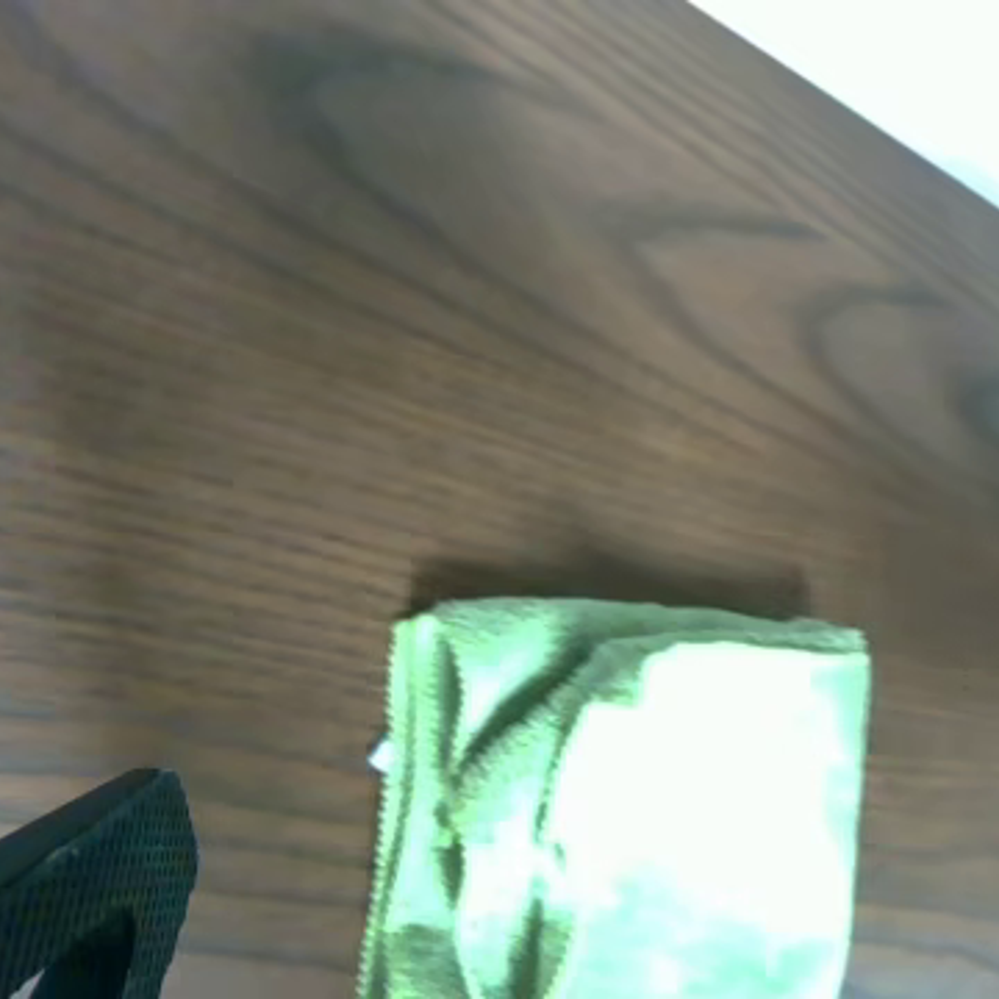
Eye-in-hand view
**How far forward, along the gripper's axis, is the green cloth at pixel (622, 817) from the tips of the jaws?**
103 mm

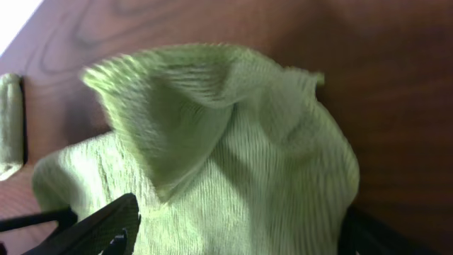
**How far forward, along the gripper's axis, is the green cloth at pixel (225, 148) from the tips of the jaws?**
28 mm

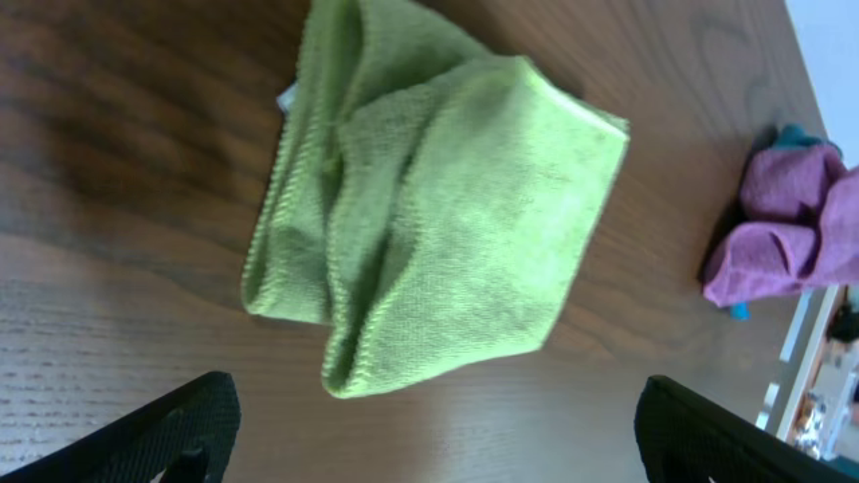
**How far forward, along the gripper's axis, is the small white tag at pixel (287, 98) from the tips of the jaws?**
78 mm

